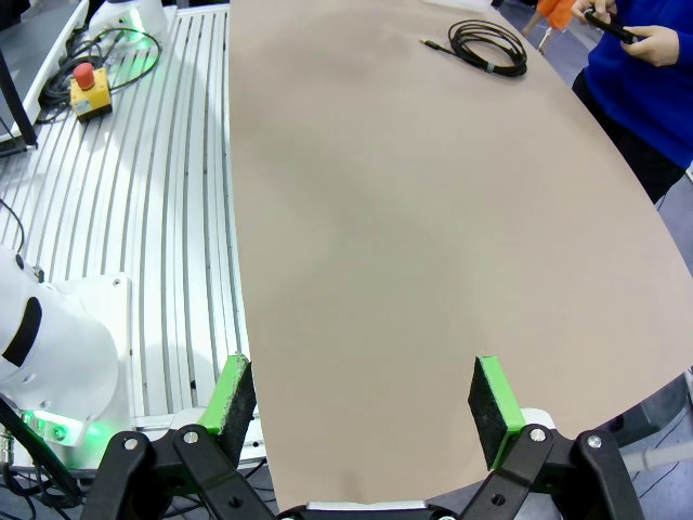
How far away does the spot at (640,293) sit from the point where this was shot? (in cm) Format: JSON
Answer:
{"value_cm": 38.3}
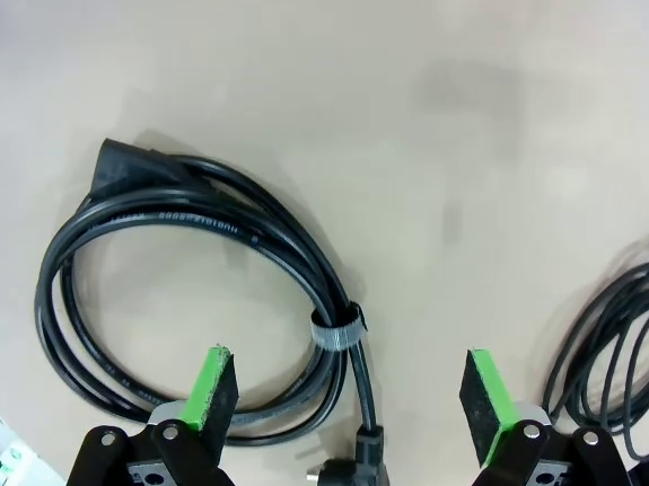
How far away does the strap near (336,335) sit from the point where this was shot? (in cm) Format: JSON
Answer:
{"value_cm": 16.4}
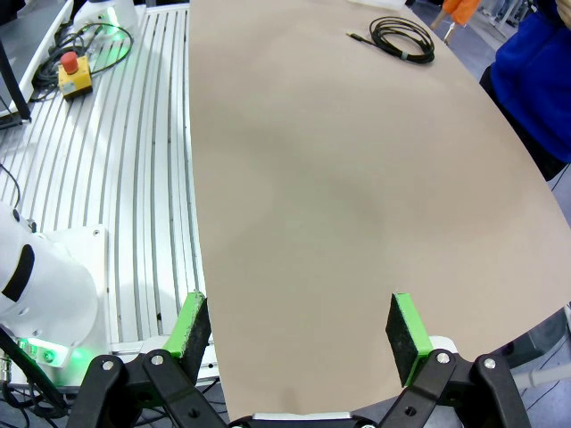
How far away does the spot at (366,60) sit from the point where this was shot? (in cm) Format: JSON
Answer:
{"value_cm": 52.7}
